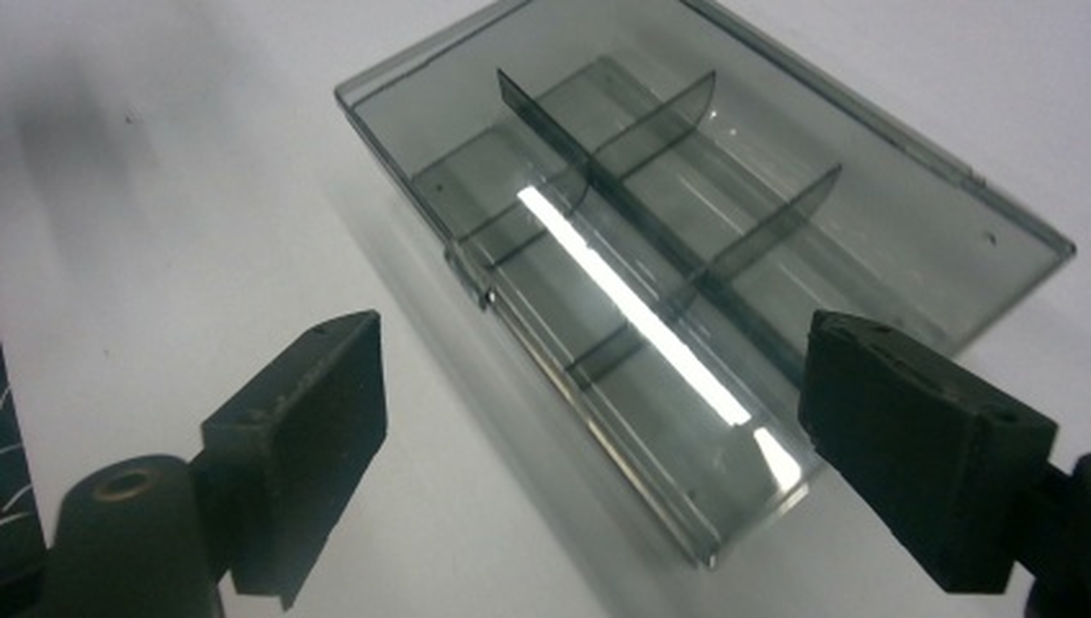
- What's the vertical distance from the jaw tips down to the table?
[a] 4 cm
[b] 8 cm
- [b] 8 cm
